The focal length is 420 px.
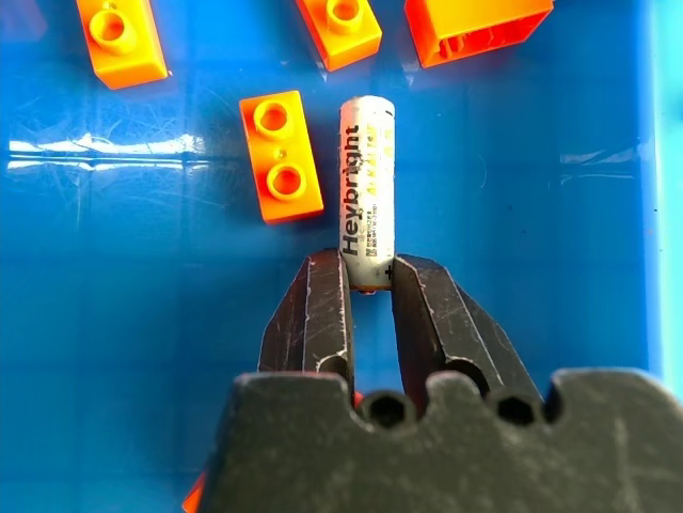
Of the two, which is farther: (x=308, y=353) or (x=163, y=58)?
(x=163, y=58)

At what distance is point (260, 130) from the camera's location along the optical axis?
0.330 ft

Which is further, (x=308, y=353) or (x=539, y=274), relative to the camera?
(x=539, y=274)

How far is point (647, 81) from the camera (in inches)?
4.35

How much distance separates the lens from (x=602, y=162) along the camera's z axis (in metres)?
0.114

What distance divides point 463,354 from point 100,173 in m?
0.102

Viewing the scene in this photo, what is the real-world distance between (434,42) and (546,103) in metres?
0.039

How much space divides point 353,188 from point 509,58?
0.206 ft

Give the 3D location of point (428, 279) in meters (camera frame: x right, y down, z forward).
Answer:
(0.018, 0.005, 0.084)

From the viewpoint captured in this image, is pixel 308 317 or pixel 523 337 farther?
pixel 523 337

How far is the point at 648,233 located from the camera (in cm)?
10.9

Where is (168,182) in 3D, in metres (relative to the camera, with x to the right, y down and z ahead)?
(-0.046, -0.019, 0.113)

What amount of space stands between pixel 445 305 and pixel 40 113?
11.6cm

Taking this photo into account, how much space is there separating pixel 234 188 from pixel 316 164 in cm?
2.3

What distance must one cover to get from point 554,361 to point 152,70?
0.428 ft

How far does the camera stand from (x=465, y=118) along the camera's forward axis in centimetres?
11.8

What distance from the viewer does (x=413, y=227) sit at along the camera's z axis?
115 mm

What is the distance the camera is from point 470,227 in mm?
116

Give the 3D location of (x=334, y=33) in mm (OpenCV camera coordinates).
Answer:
(-1, -56, 107)

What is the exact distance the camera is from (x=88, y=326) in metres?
0.108

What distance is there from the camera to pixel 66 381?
0.349 feet
